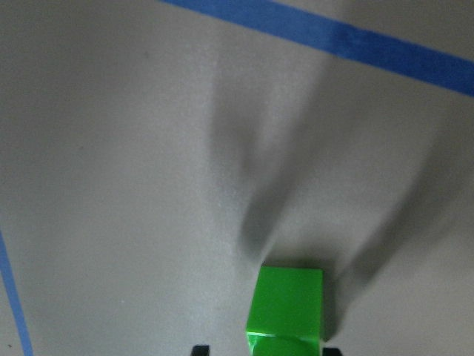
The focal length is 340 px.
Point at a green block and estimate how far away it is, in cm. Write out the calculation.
Position in the image: (285, 315)
Opposite edges: (250, 310), (322, 312)
Size in the image = sqrt((322 - 250)**2 + (312 - 310)**2) = 72 px
Physical size ~ 3.3 cm
Distance from the camera = focal length * physical size / size in the image = 340 * 3.3 / 72 = 15.6 cm
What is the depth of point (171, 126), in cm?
15.1
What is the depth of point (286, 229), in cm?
16.7
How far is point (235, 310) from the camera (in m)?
0.208
